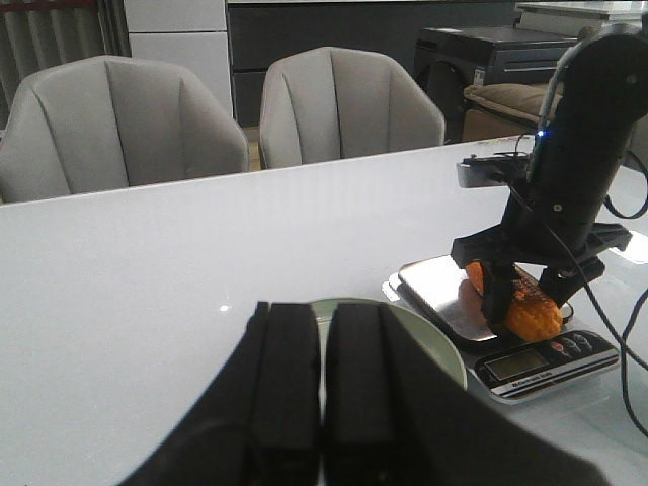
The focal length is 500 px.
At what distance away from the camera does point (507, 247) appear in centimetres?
41.8

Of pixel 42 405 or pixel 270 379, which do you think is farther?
pixel 42 405

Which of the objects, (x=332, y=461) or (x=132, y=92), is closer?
(x=332, y=461)

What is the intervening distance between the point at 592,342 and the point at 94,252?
1.998ft

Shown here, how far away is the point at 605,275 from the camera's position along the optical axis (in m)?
0.625

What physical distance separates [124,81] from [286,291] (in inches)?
30.81

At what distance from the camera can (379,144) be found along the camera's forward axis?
134.2cm

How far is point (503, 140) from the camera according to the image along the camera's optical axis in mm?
1139

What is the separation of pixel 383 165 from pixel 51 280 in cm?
61.3

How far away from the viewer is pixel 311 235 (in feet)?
2.371

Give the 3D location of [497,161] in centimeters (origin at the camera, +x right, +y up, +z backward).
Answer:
(15.6, 5.3, -44.9)

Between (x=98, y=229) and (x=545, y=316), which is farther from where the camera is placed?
(x=98, y=229)

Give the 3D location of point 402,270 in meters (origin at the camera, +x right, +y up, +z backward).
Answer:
(0.088, -0.057, -0.562)

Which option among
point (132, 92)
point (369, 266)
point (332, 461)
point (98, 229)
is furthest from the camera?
point (132, 92)

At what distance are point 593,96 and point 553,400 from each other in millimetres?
263

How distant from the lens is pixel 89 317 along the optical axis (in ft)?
1.812

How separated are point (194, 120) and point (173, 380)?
0.784 meters

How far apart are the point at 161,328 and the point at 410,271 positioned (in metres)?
0.279

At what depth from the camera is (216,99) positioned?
1.159 meters

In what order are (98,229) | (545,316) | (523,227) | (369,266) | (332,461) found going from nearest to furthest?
(332,461) → (523,227) → (545,316) → (369,266) → (98,229)

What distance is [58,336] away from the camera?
522mm

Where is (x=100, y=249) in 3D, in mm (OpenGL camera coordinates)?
(-308, -40, -688)

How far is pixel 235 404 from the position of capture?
7.8 cm
